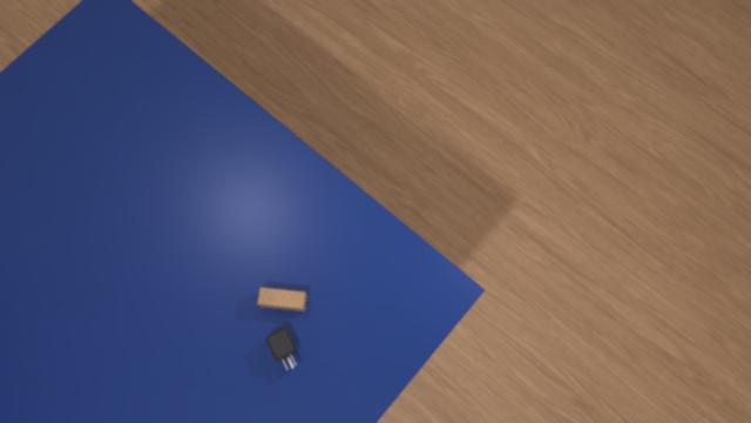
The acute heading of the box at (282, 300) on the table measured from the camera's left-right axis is 6 deg.
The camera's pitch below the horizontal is 73 deg.
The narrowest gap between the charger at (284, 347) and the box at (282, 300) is 2.9 centimetres.
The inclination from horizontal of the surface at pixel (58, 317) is 0 deg.
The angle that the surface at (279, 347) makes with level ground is 1 deg.
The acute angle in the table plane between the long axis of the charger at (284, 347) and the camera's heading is 28 deg.
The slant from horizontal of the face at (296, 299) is 0 deg.
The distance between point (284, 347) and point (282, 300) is 6.6 centimetres.
